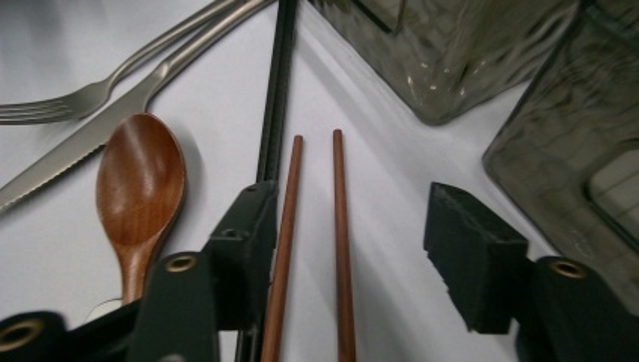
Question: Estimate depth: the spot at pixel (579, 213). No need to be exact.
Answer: Approx. 11 centimeters

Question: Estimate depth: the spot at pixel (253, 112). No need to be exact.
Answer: Approx. 18 centimeters

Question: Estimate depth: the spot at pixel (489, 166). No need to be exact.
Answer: Approx. 14 centimeters

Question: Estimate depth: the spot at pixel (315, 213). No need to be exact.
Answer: Approx. 15 centimeters

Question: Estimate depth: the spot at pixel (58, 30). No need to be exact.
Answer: Approx. 23 centimeters

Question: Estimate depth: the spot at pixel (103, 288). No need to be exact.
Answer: Approx. 14 centimeters

